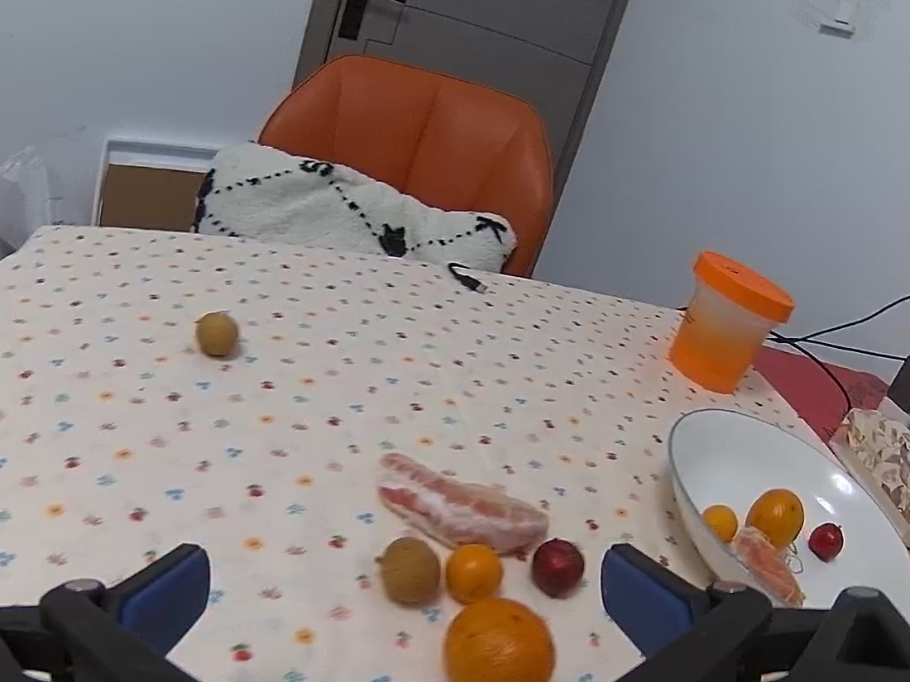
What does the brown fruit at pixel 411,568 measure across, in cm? 2.5
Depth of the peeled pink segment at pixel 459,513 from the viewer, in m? 0.276
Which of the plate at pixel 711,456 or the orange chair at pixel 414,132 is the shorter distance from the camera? plate
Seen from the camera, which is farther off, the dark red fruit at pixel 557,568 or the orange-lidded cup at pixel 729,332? orange-lidded cup
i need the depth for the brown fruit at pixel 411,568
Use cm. 24.4
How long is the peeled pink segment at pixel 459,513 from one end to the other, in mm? 83
